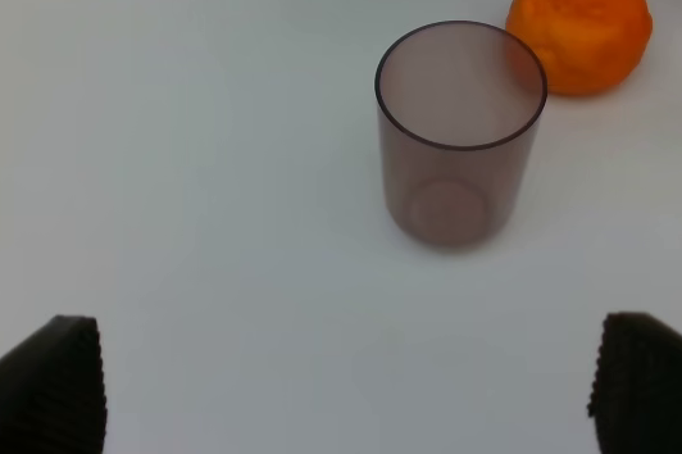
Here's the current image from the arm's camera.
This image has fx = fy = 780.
**teleop here, will the mauve cup at (x=459, y=85) fit between the pads at 90 millimetres open? Yes or no?**
Yes.

**What is the length of the mauve cup at (x=459, y=85) at its widest or tallest, whichever is longer (millimeters)? Leave out the unit.**
109

